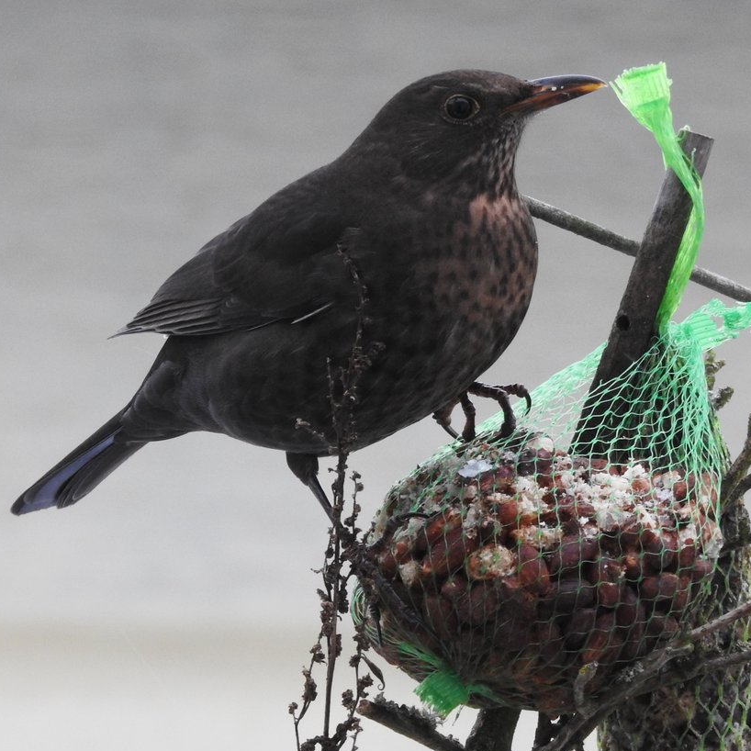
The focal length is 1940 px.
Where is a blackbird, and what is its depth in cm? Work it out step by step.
Position in the image: (346, 290)
Opposite edges: (16, 510), (602, 83)
Span in pixels = √((602 - 16)² + (510 - 83)²) = 725 px
Real span ≈ 23.1 cm
Depth = focal length · real span / span in pixels = 1940 · 23.1 / 725 = 61.8 cm
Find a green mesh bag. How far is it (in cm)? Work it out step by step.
Position in the image: (561, 523)
Opposite edges: (429, 700), (724, 308)
Span in pixels = √((724 - 429)² + (700 - 308)²) = 491 px
Real span ≈ 14.3 cm
Depth = focal length · real span / span in pixels = 1940 · 14.3 / 491 = 56.5 cm
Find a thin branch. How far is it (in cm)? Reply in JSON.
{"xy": [711, 282], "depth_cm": 65.7}
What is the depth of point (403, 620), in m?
0.565
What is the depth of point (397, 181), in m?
0.619
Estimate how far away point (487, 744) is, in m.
0.603
